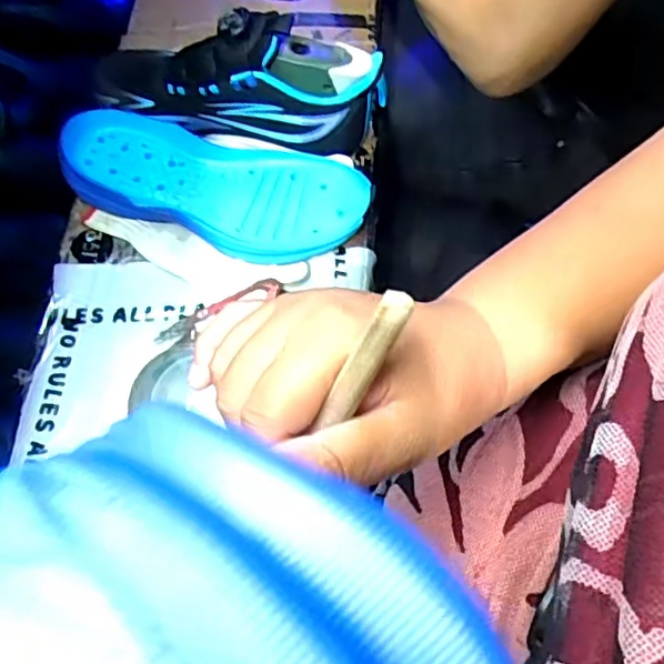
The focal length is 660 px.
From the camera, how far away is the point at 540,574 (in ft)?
0.840

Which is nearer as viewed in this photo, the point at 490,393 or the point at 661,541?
the point at 661,541

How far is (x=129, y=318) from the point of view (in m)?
0.519

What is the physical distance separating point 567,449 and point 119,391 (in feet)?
1.116

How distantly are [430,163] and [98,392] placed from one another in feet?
1.344

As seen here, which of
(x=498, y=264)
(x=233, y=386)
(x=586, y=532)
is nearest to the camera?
(x=586, y=532)

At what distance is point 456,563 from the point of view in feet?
0.946

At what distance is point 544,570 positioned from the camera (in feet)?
0.839

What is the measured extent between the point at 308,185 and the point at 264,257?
0.231ft

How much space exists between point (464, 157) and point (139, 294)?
0.380 meters

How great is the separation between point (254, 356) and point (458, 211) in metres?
0.463

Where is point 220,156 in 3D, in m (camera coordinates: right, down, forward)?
(-0.091, -0.144, 0.539)

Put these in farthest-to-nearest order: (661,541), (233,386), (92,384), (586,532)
1. (92,384)
2. (233,386)
3. (586,532)
4. (661,541)

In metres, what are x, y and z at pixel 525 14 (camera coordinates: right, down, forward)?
(0.139, -0.228, 0.475)

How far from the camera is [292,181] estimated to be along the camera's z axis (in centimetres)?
54.4

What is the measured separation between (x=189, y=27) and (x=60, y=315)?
0.323m

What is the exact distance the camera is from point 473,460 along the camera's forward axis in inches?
12.05

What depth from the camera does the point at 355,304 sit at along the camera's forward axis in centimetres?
23.6

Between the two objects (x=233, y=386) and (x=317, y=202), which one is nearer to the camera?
(x=233, y=386)

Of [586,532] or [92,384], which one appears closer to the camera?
[586,532]

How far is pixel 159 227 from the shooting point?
542mm

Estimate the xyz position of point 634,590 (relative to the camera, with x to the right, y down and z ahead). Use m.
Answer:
(0.081, 0.069, 0.176)

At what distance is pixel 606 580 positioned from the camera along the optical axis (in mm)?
191
